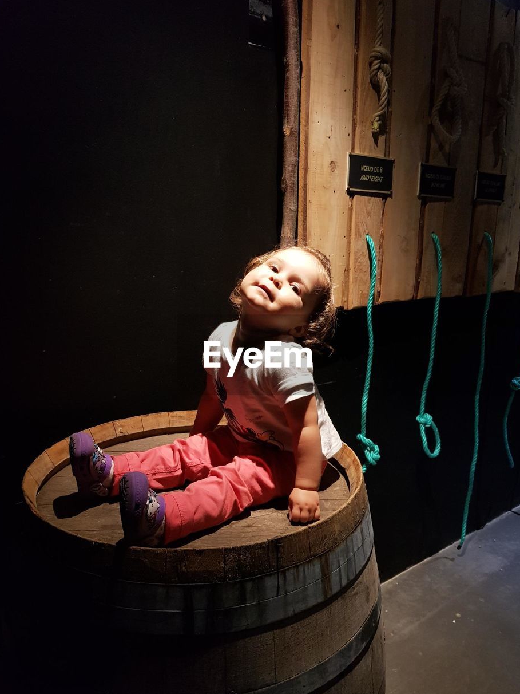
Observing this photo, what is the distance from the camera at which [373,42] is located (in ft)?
5.29

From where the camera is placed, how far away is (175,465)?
1.19 metres

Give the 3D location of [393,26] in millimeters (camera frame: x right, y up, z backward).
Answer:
(439, 1052, -1651)

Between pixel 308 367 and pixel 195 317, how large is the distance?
52 centimetres

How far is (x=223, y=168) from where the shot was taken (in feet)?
5.02

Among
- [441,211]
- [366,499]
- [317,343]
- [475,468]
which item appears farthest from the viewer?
[475,468]

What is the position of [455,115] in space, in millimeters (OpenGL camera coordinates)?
(722, 854, -1857)

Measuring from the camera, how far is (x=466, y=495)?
103 inches

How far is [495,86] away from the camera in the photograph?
197 cm

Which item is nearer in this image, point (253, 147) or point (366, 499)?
point (366, 499)

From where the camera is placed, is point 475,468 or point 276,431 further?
point 475,468

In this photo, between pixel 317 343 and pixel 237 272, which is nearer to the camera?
pixel 317 343

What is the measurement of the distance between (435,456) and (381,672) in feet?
3.83

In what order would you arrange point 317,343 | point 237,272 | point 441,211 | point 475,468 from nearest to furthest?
point 317,343, point 237,272, point 441,211, point 475,468

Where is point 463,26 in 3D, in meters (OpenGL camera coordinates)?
(0.74, 1.16, -1.83)

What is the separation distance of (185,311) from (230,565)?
880 millimetres

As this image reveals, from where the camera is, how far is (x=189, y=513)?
963 millimetres

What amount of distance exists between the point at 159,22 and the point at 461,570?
2550 mm

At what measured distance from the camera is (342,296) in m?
1.72

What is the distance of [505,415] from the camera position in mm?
2613

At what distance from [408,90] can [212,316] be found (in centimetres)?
104

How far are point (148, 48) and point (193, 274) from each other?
2.01ft

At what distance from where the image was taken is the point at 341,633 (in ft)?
3.11
